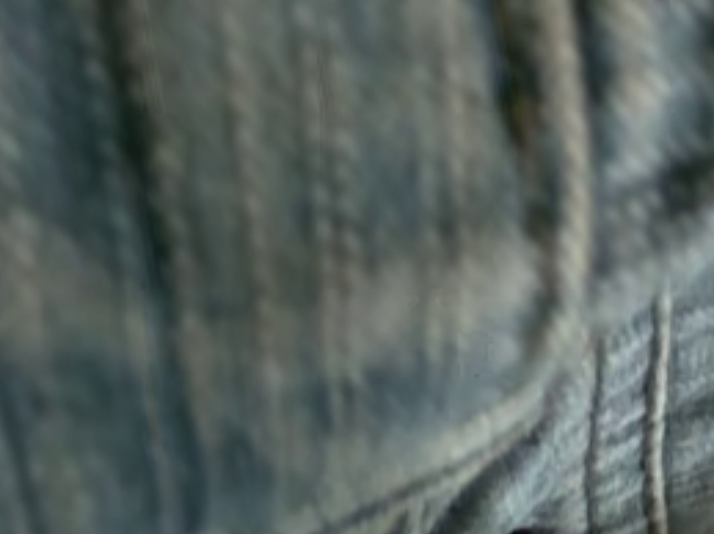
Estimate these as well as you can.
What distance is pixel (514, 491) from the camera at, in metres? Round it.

Approximately 0.09 metres.

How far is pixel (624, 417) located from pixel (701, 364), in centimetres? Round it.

It comes to 1 centimetre.

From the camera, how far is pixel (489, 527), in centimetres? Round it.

Depth: 9 centimetres.

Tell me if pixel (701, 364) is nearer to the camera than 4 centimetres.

No.

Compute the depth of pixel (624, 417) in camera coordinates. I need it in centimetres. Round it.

9 centimetres, roughly.

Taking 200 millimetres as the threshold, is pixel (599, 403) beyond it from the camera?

No.

